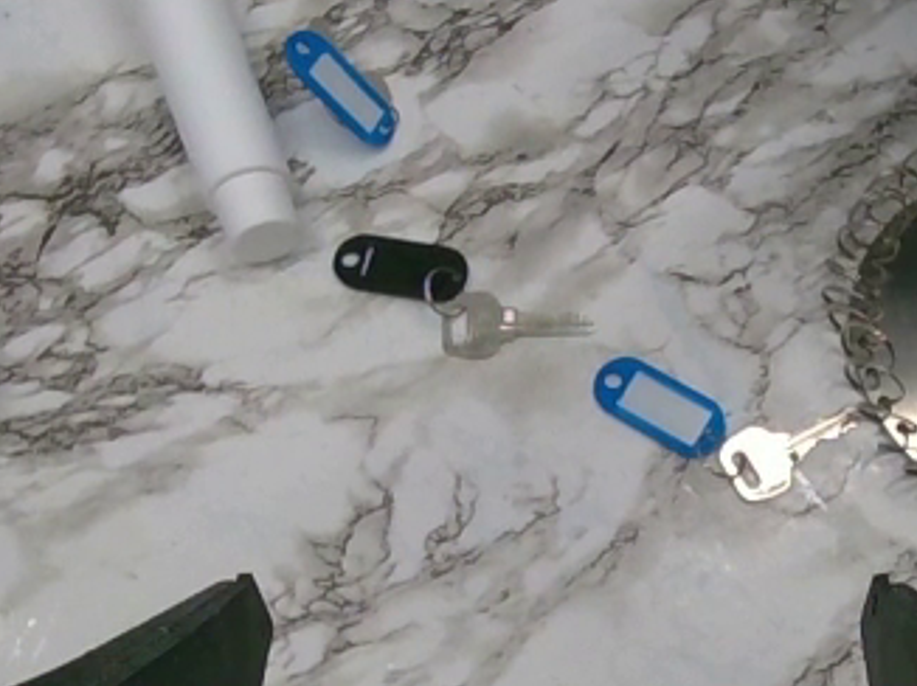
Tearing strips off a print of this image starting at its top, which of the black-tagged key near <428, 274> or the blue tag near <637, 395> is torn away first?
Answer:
the black-tagged key
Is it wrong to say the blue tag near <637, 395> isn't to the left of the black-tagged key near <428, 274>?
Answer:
no
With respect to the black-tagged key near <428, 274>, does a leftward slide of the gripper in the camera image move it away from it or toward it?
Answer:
toward it
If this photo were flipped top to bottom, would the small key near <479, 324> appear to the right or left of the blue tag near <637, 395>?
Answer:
left
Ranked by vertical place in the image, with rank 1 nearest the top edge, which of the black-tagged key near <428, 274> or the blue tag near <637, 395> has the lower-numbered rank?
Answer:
the black-tagged key
